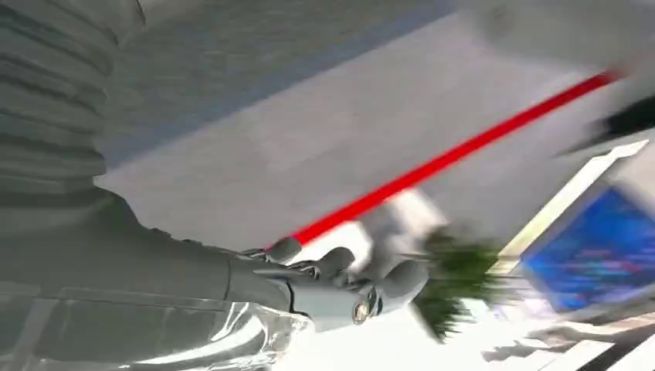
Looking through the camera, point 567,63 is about 79.9 centimetres away.
